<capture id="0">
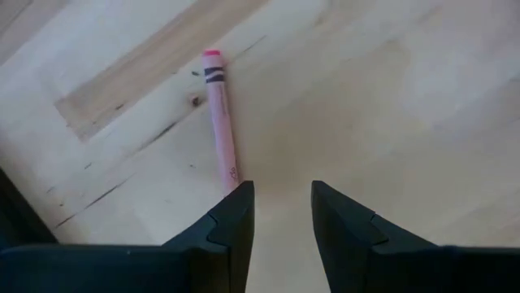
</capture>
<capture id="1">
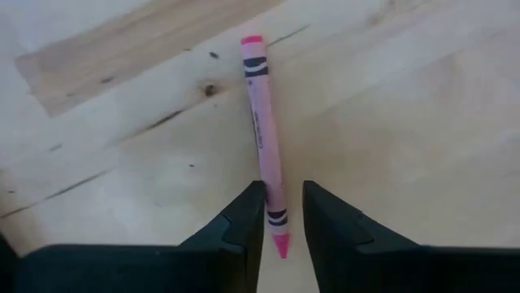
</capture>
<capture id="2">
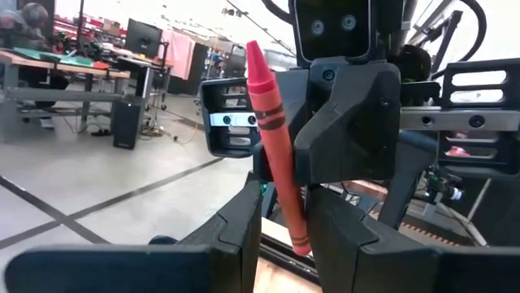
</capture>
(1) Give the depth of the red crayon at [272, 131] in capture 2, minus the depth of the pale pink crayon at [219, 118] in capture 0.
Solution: -4.4 cm
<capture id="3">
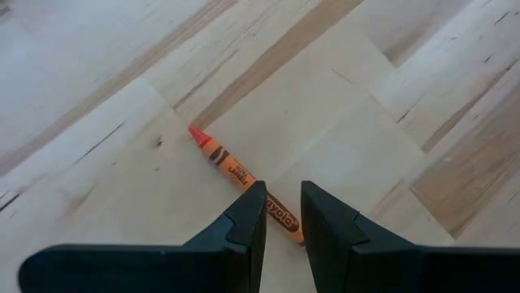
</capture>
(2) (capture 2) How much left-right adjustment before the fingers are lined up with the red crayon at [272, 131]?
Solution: Left 0.7 cm
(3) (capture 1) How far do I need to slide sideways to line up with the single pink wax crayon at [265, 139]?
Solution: Left 0.8 cm
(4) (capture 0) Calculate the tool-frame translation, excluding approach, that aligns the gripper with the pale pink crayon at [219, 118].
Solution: Left 3.0 cm / up 2.6 cm
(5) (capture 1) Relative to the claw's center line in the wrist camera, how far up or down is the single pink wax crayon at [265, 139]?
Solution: Up 2.4 cm
